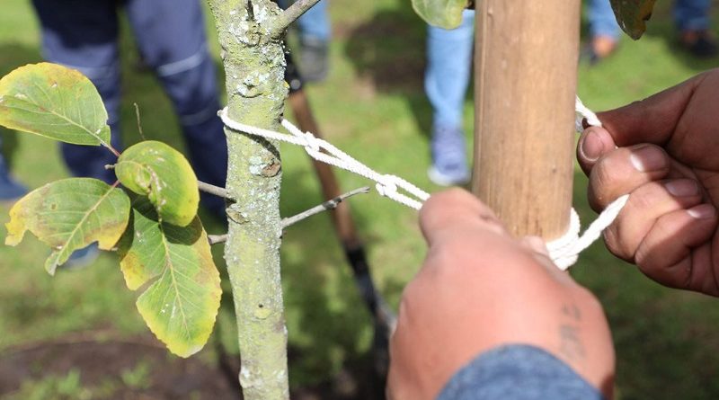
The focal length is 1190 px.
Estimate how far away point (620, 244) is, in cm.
113.5
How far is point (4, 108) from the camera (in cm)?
99.4
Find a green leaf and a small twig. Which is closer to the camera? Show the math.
Green leaf: pixel (173, 275), depth ≈ 104.8 cm
Small twig: pixel (322, 207), depth ≈ 116.4 cm
Depths: 104.8 < 116.4
Closer to the camera: green leaf
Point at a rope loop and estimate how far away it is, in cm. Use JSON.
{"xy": [415, 194], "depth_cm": 105.6}
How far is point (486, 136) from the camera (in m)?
1.04
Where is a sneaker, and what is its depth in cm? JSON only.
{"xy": [448, 157], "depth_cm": 260.1}
